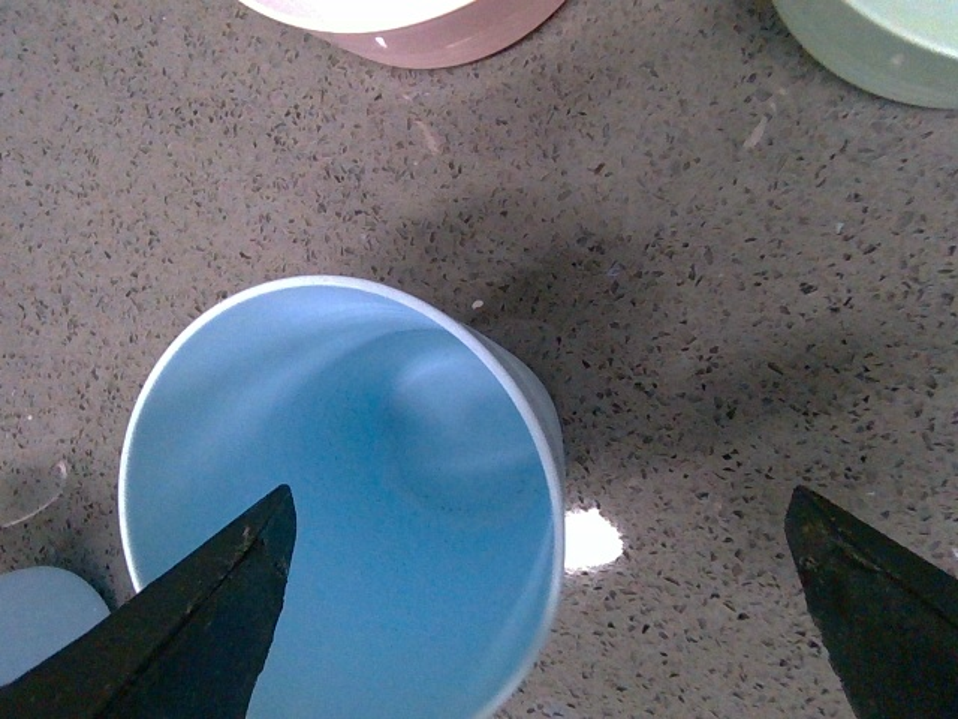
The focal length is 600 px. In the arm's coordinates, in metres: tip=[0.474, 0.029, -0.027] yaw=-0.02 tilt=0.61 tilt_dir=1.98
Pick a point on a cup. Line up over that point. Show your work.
Cup: pixel (410, 435)
Where the gripper would land: (575, 453)
Error right in the image ≈ -0.048 m
Error up in the image ≈ 0.003 m
Image right, in the arm's axes = (cos(yaw), sin(yaw)) = (cos(-0.02), sin(-0.02)) = (1.000, -0.020)
Image up, in the arm's axes = (-sin(yaw), cos(yaw)) = (0.020, 1.000)
Move = error right × image right + error up × image up = -0.048 × (1.000, -0.020) + 0.003 × (0.020, 1.000) = (-0.048, 0.004) m
Target = tip + move = (0.474, 0.029) + (-0.048, 0.004) = (0.426, 0.033) m
Length of the move = √((-0.048)² + 0.004²) = 0.048 m
Lined up already (within 0.02 m)? 0.048 ≥ 0.02, so no
